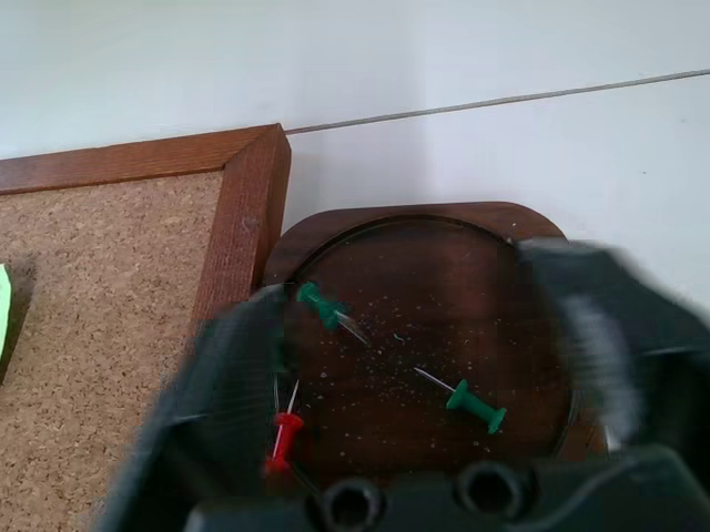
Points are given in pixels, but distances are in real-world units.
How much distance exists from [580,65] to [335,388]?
15.5 cm

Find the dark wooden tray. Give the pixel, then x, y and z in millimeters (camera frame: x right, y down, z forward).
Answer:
[428, 237], at (24, -9, 137)

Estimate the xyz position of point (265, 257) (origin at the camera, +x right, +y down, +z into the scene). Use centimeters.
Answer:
(-2.8, -0.3, 14.5)

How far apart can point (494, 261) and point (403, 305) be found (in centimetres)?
3.0

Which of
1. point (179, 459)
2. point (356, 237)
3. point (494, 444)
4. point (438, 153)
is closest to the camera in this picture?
point (179, 459)

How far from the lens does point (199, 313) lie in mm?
134

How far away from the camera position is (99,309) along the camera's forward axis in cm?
14.5

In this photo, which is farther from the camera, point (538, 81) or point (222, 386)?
point (538, 81)

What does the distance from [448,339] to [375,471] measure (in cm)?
3.9

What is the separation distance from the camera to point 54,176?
17.8 cm

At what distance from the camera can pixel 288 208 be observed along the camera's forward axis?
160 millimetres

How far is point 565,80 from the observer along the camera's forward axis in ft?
0.55

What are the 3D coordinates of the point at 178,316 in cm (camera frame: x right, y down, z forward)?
(-5.5, 1.6, 13.8)

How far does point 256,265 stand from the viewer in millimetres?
139

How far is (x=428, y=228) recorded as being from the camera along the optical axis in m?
0.14

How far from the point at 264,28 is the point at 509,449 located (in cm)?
21.7

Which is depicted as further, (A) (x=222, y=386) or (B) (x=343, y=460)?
(B) (x=343, y=460)

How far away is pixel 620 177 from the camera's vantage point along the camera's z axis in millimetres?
144
